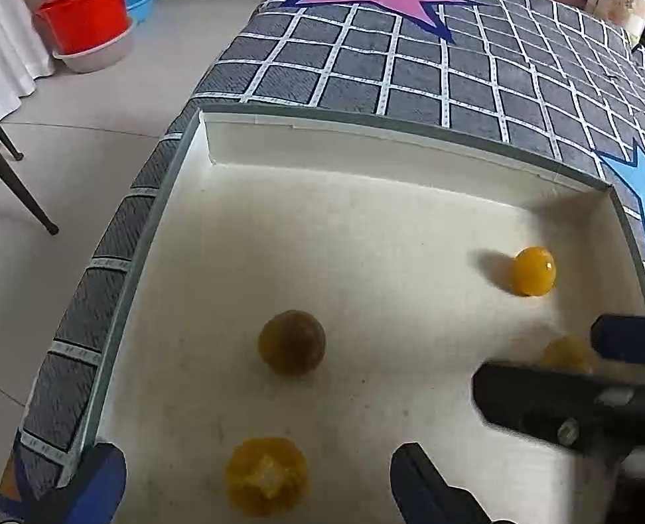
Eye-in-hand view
camera range to pixel (276,53) - 26.8 cm
pixel (89,379) depth estimate - 13.8 cm
pixel (450,376)/pixel (511,74) farther from lens - Pixel (511,74)
3D distance between pixel (203,471) and pixel (511,74) - 34.3 cm
depth to pixel (387,188) - 19.7 cm
pixel (311,400) depth estimate - 13.7 cm
